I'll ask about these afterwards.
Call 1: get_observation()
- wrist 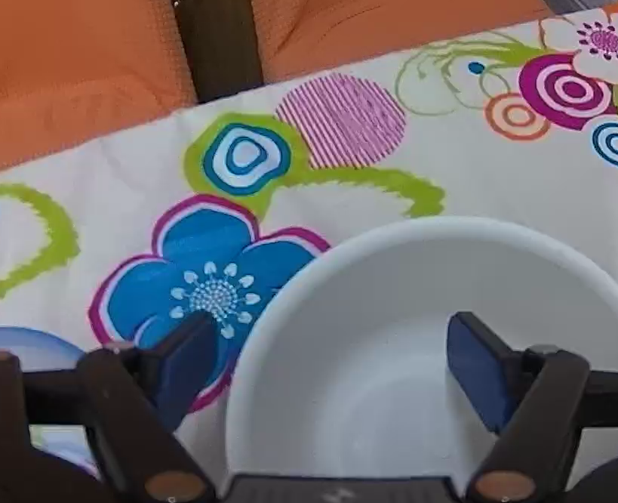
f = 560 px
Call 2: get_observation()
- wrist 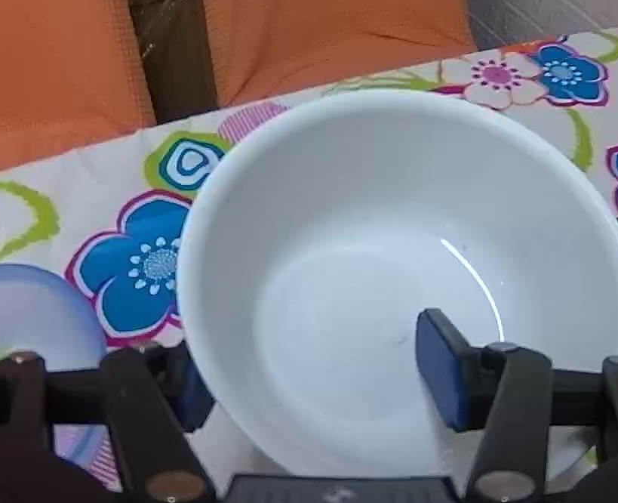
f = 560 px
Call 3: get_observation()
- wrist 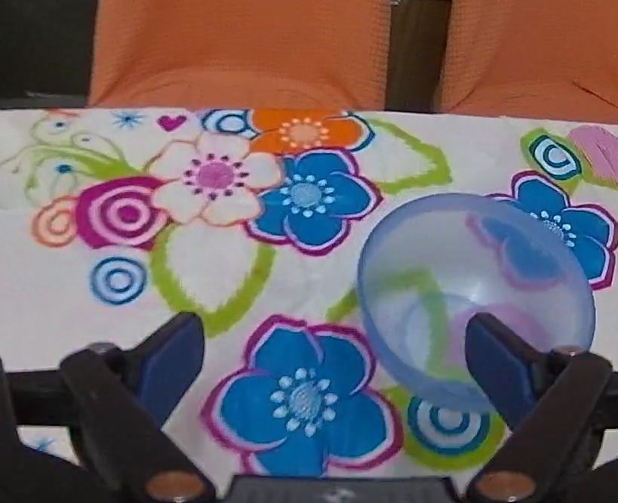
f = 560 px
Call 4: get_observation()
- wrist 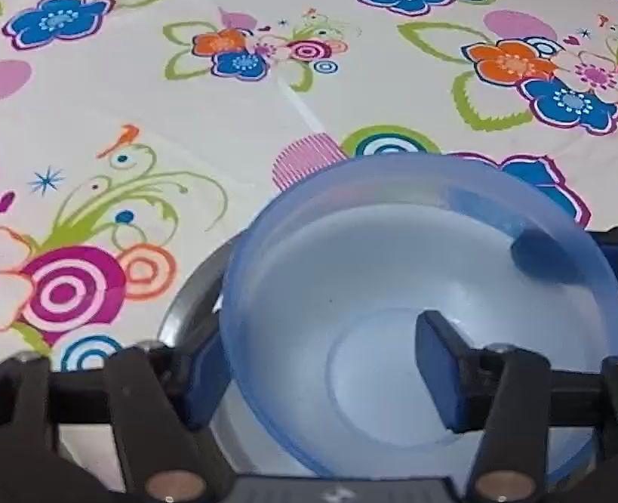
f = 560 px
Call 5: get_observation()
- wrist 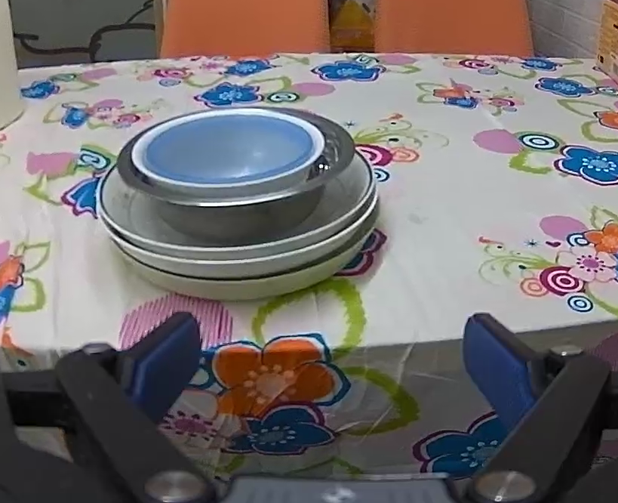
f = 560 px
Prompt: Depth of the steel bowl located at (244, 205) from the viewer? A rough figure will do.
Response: 28 cm

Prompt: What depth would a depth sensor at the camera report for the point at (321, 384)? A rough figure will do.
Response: 29 cm

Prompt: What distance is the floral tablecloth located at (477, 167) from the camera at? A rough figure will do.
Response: 45 cm

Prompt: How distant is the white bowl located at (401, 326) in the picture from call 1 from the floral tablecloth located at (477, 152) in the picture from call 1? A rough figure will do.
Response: 10 cm

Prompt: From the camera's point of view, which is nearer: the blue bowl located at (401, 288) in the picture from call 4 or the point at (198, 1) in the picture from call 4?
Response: the blue bowl located at (401, 288) in the picture from call 4

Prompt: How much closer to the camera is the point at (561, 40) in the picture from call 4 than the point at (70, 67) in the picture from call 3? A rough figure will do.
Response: 94 cm

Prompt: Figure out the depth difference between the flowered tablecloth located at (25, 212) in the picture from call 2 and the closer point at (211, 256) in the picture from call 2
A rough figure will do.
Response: 15 cm

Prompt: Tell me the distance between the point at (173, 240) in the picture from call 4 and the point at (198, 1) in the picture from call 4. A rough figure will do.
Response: 24 cm

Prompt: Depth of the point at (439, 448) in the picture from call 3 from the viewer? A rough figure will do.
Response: 22 cm

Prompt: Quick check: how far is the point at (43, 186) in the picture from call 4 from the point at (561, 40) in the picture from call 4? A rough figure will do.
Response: 39 cm

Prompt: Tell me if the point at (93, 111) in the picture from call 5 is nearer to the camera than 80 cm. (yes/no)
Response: yes

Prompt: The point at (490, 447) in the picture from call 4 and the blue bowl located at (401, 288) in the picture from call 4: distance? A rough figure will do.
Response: 9 cm

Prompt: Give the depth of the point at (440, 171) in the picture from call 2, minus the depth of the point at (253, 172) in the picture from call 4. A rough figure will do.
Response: -13 cm

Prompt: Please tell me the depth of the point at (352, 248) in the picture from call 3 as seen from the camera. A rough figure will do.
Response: 28 cm

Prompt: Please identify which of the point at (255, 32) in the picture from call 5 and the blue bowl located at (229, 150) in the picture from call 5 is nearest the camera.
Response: the blue bowl located at (229, 150) in the picture from call 5

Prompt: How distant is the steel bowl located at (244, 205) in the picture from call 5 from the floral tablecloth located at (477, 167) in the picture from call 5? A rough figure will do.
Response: 24 cm

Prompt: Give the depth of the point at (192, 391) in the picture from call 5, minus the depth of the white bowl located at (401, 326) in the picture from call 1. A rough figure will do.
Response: 12 cm

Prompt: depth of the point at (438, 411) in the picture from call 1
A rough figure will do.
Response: 18 cm

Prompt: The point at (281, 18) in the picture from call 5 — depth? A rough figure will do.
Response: 111 cm

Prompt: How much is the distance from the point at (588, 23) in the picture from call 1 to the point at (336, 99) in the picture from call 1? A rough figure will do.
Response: 16 cm

